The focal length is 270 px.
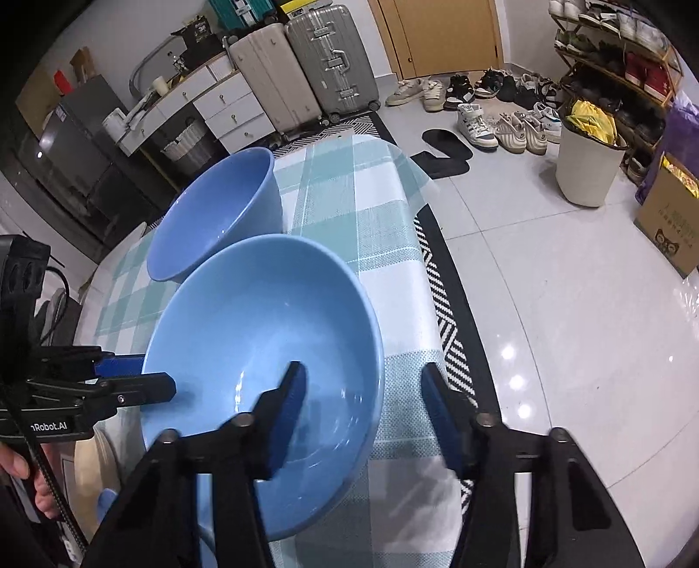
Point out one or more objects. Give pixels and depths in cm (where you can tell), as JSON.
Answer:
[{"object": "white bin", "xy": [586, 171]}, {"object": "cardboard box", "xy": [669, 227]}, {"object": "small light-blue bowl", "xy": [262, 315], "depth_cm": 18.2}]

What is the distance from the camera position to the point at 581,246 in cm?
59.7

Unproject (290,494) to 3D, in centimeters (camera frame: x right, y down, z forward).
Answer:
(-4.0, 10.7, 11.8)

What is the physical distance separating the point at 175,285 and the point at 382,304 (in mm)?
303

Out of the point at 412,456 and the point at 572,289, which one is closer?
the point at 412,456

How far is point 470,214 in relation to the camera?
76.2 cm

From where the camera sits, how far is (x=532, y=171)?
2.518 ft

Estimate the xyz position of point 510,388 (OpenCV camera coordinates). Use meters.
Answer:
(0.338, 0.194, 0.522)

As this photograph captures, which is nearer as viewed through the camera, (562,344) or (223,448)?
(223,448)

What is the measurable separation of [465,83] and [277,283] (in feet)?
5.319

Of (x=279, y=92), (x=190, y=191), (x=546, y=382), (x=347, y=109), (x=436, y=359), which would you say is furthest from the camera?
(x=347, y=109)

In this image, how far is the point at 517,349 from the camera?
554 mm

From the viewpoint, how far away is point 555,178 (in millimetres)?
724

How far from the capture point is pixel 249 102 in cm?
110.8

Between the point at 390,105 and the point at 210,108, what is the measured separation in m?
1.072

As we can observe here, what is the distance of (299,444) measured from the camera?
0.507ft

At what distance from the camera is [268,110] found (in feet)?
3.901

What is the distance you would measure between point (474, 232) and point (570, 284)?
326 mm
